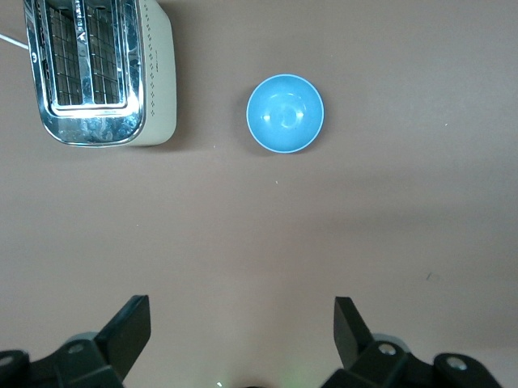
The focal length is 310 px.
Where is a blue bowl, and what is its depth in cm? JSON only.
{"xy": [285, 109], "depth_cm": 58.0}
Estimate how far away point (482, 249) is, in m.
0.63
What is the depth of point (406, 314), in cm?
66.0
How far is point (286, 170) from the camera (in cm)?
61.8
